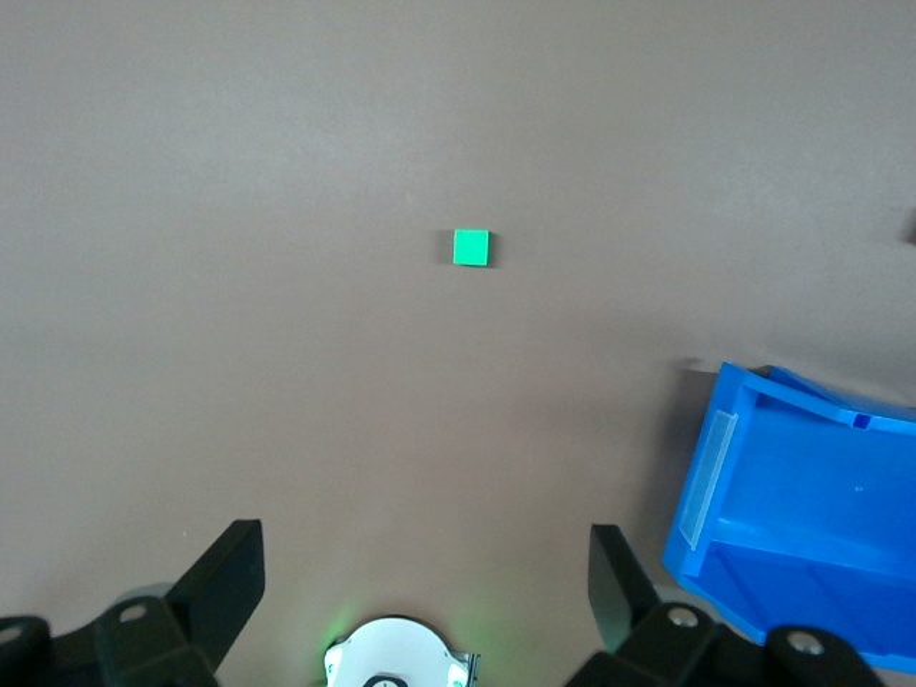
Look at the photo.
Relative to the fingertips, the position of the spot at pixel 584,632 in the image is lower.
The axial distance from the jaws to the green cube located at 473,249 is 40.3 cm.
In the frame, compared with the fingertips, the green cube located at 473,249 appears higher.
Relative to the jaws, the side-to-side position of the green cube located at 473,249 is 2.0 cm right.
